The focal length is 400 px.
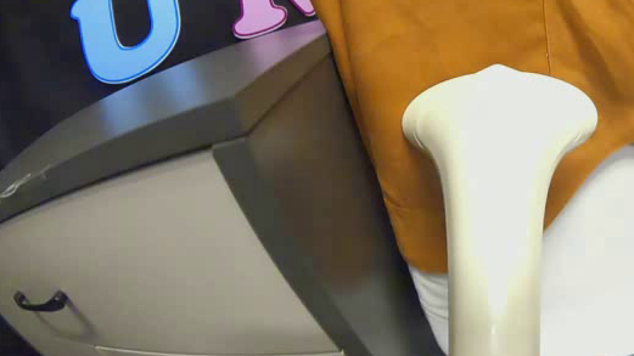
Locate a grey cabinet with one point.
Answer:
(170,260)

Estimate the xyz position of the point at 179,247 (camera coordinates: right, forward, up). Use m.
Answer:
(-0.076, 0.202, -0.038)

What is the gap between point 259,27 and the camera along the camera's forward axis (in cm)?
81.9

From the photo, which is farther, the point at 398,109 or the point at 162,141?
the point at 398,109

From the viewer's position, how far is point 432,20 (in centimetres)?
24.7

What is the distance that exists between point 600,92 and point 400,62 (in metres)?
0.15

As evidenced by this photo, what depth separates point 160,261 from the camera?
213mm

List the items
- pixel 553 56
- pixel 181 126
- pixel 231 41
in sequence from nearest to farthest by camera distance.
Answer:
1. pixel 181 126
2. pixel 553 56
3. pixel 231 41

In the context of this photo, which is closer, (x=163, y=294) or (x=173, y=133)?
(x=173, y=133)

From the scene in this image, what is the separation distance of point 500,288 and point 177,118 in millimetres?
141

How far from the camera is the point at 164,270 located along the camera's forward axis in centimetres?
21.7

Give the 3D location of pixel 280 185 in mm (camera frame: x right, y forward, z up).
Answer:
(-17, 180, -3)

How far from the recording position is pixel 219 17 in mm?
808

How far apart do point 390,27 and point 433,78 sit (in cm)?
5.2

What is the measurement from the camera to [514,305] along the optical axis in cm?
11.1

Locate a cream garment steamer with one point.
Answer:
(494, 237)

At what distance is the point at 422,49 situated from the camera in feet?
0.83

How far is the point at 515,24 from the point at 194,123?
21.9 centimetres

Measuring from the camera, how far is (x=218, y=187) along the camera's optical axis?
0.17m
